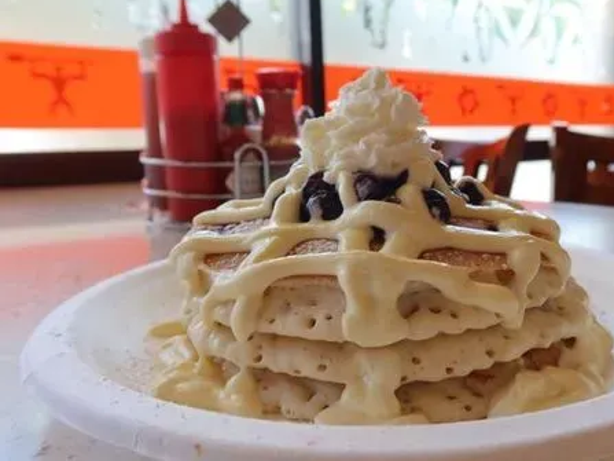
* **object width the pancake @ (377, 289):** 0.163 m.
